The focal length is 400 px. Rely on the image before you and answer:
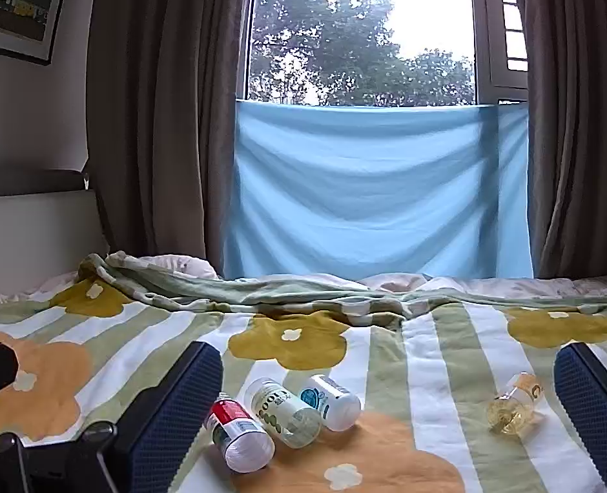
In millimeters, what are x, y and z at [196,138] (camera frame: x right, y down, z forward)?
(-345, -330, 1192)

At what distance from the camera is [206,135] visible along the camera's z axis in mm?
1230

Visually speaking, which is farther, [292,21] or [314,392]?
[292,21]

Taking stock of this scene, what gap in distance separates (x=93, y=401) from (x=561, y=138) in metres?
1.35

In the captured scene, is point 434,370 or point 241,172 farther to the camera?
point 241,172

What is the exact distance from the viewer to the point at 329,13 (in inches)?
50.91

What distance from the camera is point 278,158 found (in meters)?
1.36

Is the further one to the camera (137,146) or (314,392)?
(137,146)

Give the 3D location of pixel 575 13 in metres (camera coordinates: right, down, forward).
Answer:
(0.834, -0.763, 0.892)

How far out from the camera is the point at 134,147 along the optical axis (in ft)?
4.21

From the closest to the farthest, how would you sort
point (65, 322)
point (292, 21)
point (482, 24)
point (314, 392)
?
point (314, 392) < point (65, 322) < point (482, 24) < point (292, 21)

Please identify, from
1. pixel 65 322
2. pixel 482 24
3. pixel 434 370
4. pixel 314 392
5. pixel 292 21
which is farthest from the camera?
pixel 292 21

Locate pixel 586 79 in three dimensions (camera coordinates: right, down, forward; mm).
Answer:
(846, -524, 918)

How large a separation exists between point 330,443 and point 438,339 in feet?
1.11

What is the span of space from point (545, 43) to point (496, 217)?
625mm

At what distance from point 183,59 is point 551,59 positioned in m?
1.18

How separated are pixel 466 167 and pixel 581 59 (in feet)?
1.80

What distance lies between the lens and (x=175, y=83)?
1161 millimetres

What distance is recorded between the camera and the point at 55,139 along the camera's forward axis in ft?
3.96

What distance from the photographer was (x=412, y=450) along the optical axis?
437 mm

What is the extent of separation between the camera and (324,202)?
4.443 feet

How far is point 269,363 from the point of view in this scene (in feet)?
2.29

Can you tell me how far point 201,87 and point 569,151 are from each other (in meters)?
1.17
